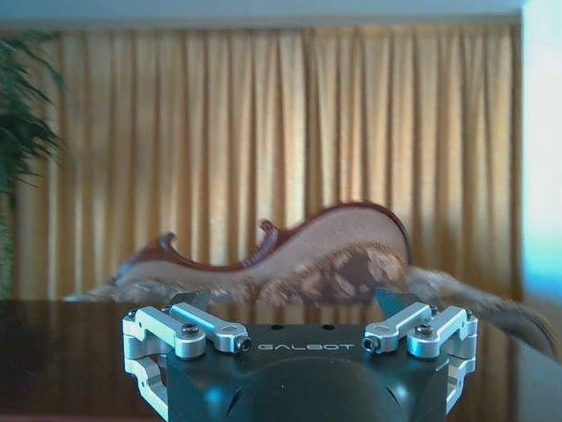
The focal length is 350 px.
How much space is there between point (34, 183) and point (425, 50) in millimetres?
3027

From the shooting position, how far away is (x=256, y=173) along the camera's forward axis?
2518mm

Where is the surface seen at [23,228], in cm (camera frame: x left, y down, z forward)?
(190.5, 13.2, 254.0)

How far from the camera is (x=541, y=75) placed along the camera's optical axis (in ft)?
6.37

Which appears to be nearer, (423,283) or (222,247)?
(423,283)

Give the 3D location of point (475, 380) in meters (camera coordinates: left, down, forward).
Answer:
(-0.251, 0.218, 0.446)

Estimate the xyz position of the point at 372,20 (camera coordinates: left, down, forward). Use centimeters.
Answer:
(-64.0, -132.9, 243.9)

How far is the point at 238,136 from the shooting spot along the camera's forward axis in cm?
252.3

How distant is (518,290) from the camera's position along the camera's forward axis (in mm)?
2418

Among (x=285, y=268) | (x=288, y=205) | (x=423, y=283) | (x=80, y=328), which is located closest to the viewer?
(x=80, y=328)

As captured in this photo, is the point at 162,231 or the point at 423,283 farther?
the point at 162,231

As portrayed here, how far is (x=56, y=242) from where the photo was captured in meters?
2.54

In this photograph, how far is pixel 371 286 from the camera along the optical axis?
1637 millimetres

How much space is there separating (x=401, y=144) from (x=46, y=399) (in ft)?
8.24

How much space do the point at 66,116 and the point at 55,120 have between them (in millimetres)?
86

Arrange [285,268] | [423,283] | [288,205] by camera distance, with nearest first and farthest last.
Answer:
[423,283]
[285,268]
[288,205]

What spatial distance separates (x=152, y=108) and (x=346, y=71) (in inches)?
56.53

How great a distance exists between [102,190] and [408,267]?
2154mm

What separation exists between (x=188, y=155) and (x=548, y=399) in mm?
2424

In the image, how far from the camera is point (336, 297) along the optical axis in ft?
5.42

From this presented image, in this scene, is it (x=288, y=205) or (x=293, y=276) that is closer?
(x=293, y=276)

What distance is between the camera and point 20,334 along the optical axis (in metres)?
0.60

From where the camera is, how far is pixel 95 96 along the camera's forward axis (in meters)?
2.54
